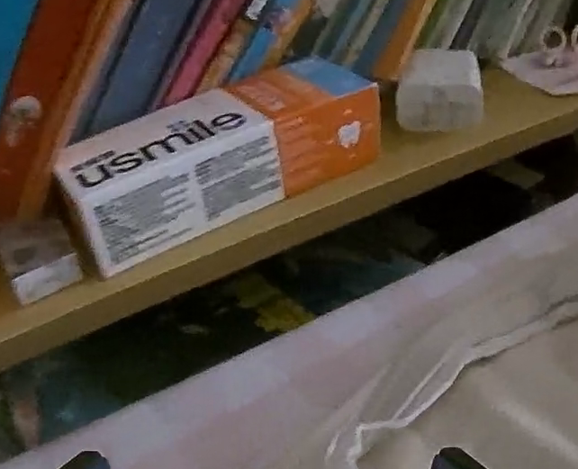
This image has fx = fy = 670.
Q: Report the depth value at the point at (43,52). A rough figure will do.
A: Approximately 27 centimeters.
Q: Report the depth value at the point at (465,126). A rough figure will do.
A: Approximately 34 centimeters.
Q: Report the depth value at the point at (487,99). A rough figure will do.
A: Approximately 36 centimeters.
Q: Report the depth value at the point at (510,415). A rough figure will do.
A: Approximately 23 centimeters.
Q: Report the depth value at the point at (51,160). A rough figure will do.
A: Approximately 27 centimeters.
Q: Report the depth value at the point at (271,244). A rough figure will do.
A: Approximately 29 centimeters.
